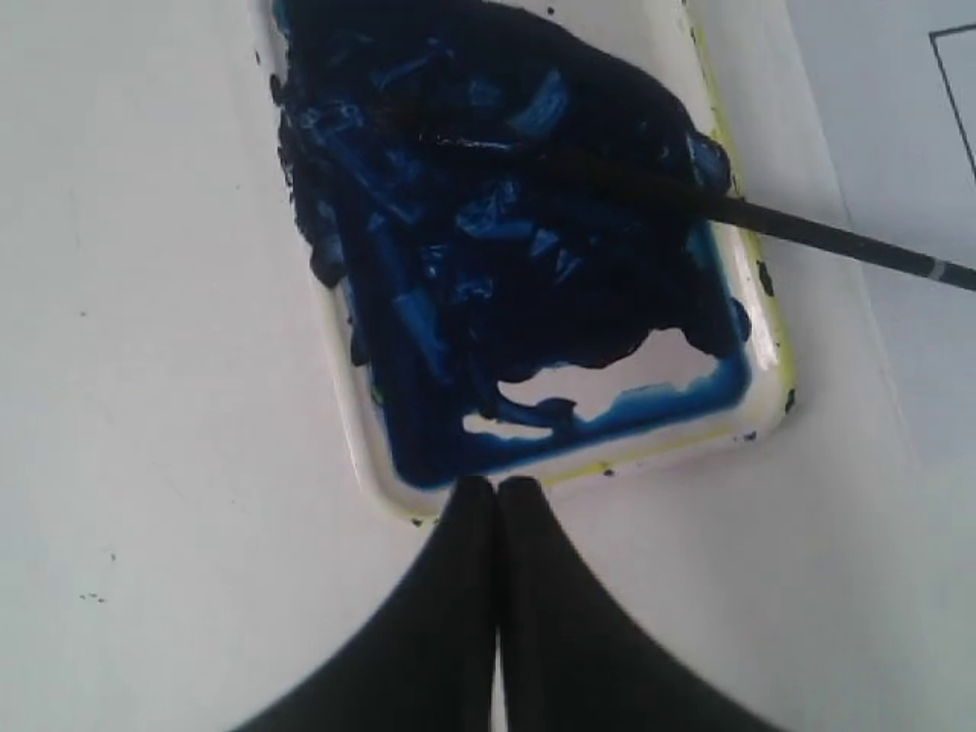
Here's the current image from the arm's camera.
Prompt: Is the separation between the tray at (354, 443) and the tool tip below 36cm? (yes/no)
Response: Yes.

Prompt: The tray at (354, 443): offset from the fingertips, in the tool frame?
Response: Move the gripper 5.7cm left, 8.0cm down and 17.3cm forward.

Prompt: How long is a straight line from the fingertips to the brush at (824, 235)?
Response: It measures 26.9cm.

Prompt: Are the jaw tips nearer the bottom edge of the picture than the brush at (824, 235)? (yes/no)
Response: Yes.

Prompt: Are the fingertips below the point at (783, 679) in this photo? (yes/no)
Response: No.

